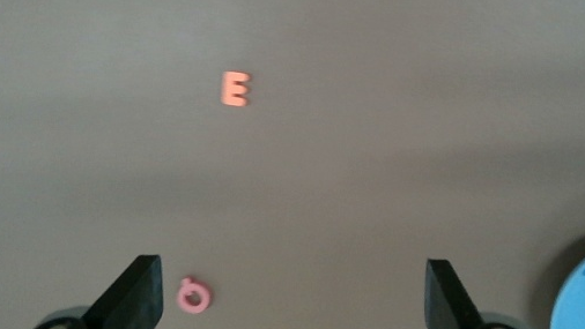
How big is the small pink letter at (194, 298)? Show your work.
True size ≈ 3.2 cm
Edges: (180, 290), (207, 305)
Size in pixels = √((207 − 180)² + (305 − 290)²) = 31 px
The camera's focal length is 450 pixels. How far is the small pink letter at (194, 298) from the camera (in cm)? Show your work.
Distance from the camera = focal length × true size ÷ size in pixels = 450 × 3.2 ÷ 31 = 46.5 cm
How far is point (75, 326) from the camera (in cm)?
10.6
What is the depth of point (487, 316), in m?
0.439
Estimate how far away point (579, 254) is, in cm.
42.3
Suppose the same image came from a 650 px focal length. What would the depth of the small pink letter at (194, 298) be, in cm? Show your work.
Distance from the camera = focal length × true size ÷ size in pixels = 650 × 3.2 ÷ 31 = 67.1 cm
